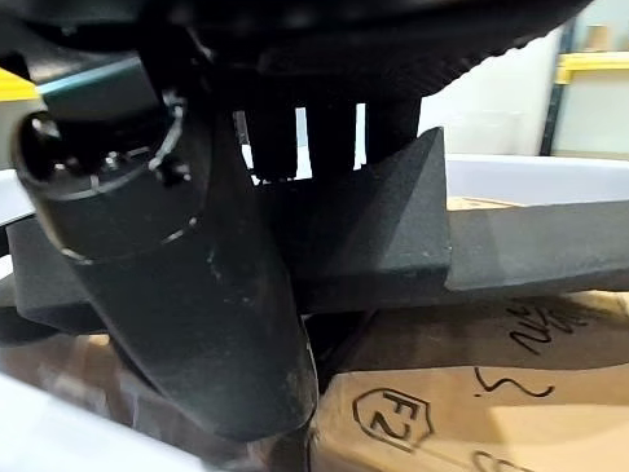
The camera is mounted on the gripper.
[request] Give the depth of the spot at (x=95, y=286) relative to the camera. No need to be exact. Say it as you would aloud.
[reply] Fifty-nine millimetres
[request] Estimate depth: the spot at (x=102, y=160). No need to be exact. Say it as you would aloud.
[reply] Fifty-five millimetres
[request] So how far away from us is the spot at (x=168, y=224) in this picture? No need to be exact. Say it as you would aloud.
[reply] Fifty-six millimetres
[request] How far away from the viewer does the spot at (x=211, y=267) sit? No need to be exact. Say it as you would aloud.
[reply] Sixty-one millimetres
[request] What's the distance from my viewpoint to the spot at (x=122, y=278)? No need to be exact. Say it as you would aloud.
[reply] Fifty-nine millimetres
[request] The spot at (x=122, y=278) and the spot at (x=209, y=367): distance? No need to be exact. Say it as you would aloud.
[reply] Twenty-four millimetres
